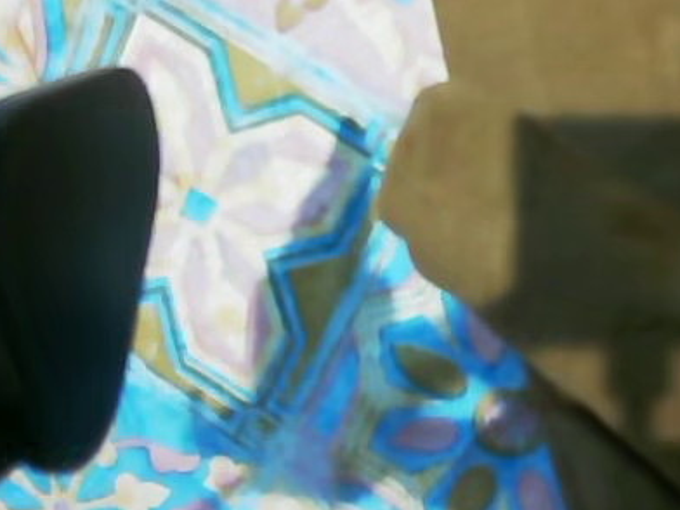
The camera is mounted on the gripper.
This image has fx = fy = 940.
(1) Along the viewing direction, how far away is point (188, 255)?
Solution: 23.7 cm or so.
(2) which one closer to camera, point (538, 98) or point (247, 320)?
Solution: Point (538, 98) sits closer.
(3) How far away from the viewer does point (561, 129) sit?
Solution: About 19.6 cm from the camera.
(4) Can you measure point (453, 276) to point (561, 129)?
Solution: I get 3.9 cm.
(5) Please report the distance between the lens and point (453, 276).
Solution: Roughly 20.3 cm.
(6) Please report the distance between the lens and point (666, 163).
Solution: I'd estimate 18.4 cm.
